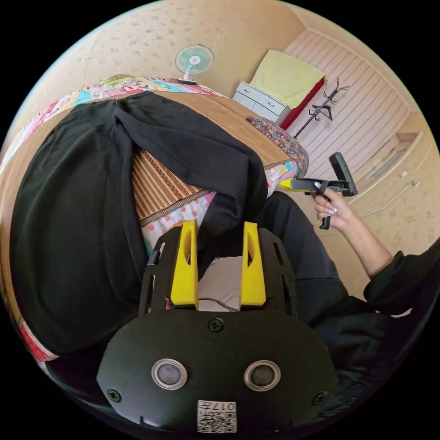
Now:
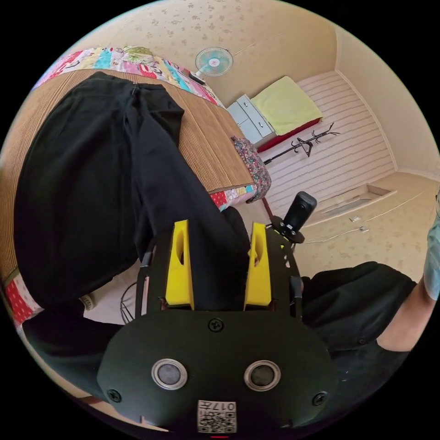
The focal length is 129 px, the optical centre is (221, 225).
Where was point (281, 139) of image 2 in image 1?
[297, 111]
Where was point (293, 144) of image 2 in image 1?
[311, 112]
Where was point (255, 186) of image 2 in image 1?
[293, 162]
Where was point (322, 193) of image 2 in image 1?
[360, 155]
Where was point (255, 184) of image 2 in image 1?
[294, 160]
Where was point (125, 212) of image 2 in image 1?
[114, 227]
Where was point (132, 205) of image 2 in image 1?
[123, 214]
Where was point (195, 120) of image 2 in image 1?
[200, 111]
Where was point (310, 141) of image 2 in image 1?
[326, 104]
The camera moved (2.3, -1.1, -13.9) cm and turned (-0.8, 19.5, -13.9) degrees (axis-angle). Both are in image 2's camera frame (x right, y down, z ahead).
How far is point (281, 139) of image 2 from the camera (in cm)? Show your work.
Same point in image 1: (297, 111)
Lens distortion: too large to triangulate
Depth ≈ 192.3 cm
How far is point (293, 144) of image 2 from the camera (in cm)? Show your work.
Same point in image 1: (311, 112)
Lens distortion: too large to triangulate
Depth ≈ 187.4 cm
